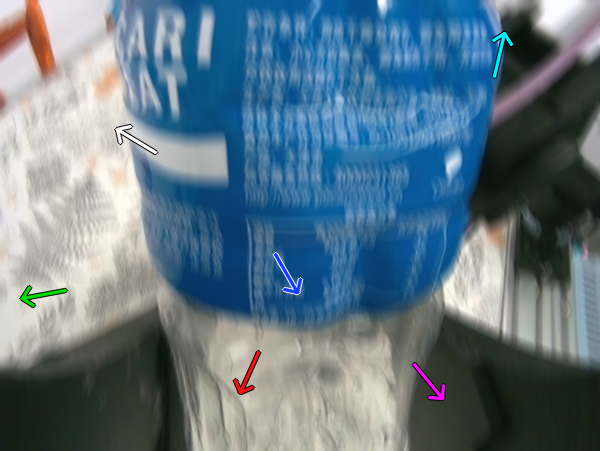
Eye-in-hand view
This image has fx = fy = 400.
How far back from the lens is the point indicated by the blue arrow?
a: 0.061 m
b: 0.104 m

a: 0.061 m

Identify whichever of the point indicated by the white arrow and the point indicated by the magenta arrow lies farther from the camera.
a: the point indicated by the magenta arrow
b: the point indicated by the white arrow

b: the point indicated by the white arrow

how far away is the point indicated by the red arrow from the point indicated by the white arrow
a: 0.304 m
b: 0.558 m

b: 0.558 m

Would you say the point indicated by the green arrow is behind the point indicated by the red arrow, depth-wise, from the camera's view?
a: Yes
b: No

a: Yes

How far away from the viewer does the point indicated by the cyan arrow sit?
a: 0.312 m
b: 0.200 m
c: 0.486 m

b: 0.200 m

